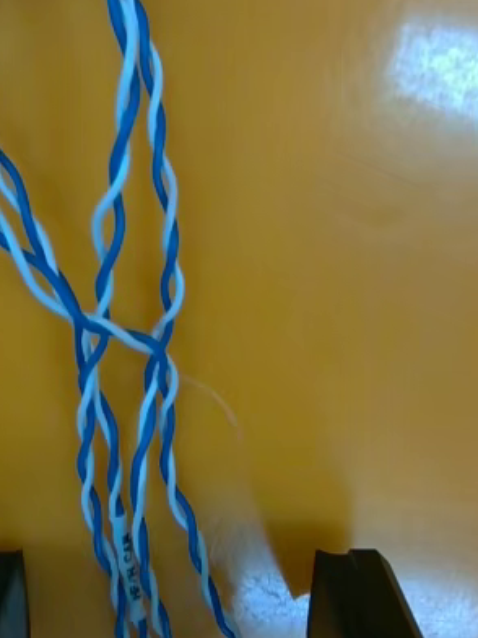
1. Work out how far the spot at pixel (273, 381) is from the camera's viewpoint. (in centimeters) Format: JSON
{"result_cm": 9.8}
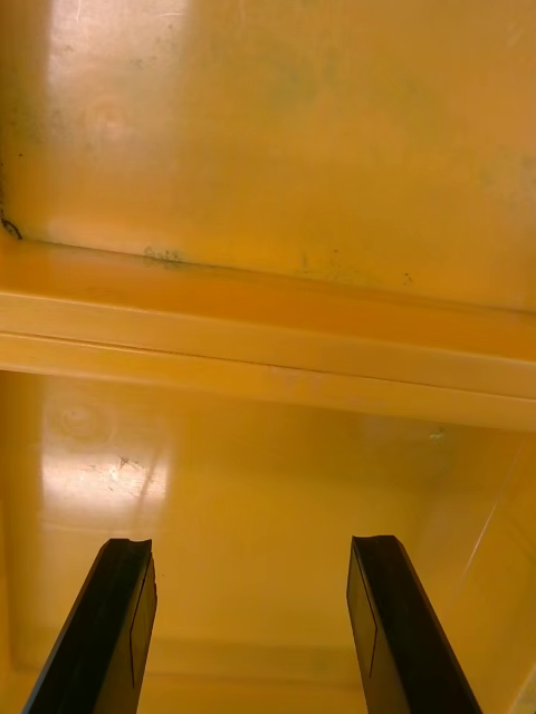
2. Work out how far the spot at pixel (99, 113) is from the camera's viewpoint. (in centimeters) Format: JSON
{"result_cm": 18.4}
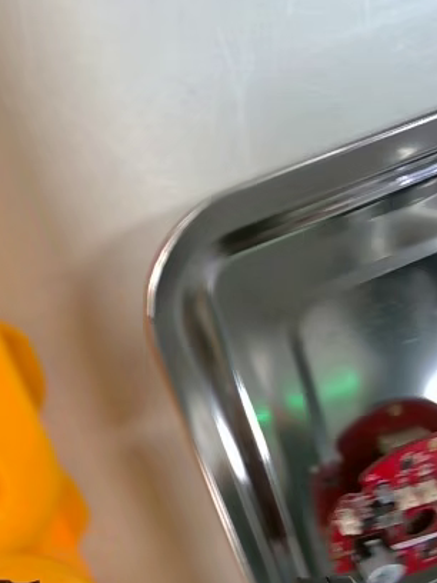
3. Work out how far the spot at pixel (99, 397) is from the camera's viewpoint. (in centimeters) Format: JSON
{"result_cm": 21.4}
